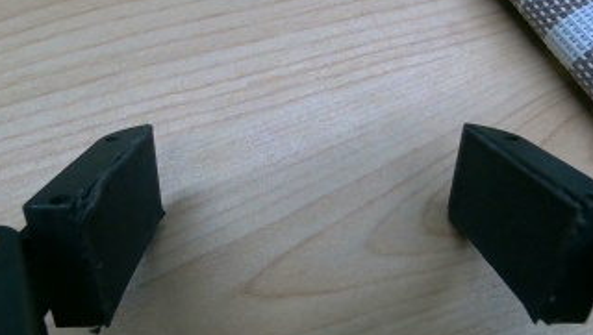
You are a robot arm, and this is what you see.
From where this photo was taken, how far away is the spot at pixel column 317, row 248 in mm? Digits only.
99

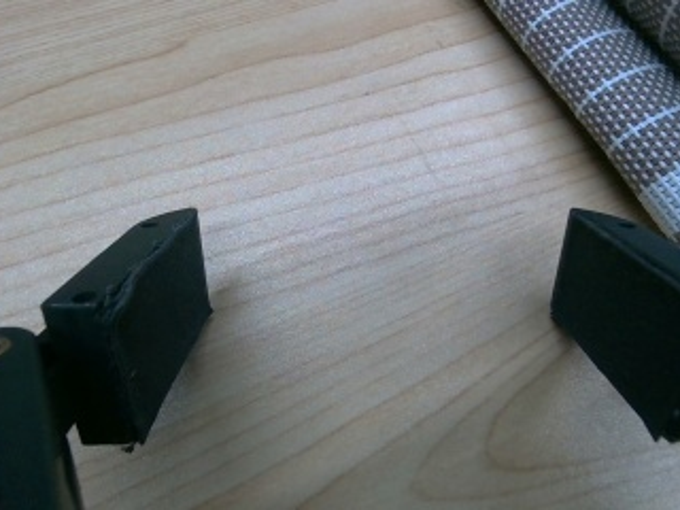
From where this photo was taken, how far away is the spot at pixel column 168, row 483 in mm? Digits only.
88

